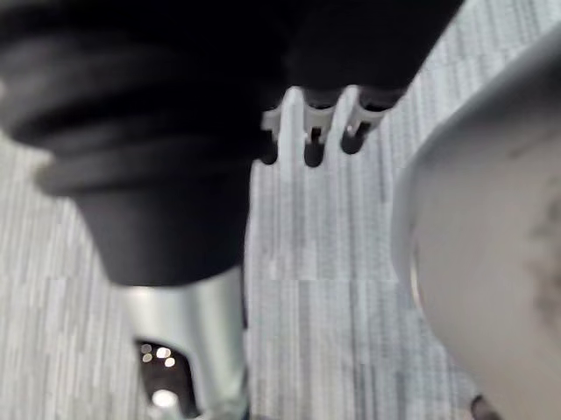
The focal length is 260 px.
Which of the spot at column 509, row 51 and the spot at column 412, row 219 is the camera farther from? That would be the spot at column 509, row 51.
If I drew a straight line from the spot at column 509, row 51 to the spot at column 491, row 362, how long would it be (meters)? They're about 0.758 m apart.
Compare the spot at column 406, row 144 with the spot at column 481, row 236: which one is closer to the camera? Pretty sure it's the spot at column 481, row 236.
From where the camera stands, is the spot at column 308, row 375 or the spot at column 131, row 290 closer? It looks like the spot at column 131, row 290 is nearer.
Estimate the distance between the camera and the spot at column 491, row 362. Measure in meters. Close to 0.120 m.
what is distance between the spot at column 412, row 219 and the spot at column 406, row 144
Measure in meters. Roughly 0.568 m in a straight line.
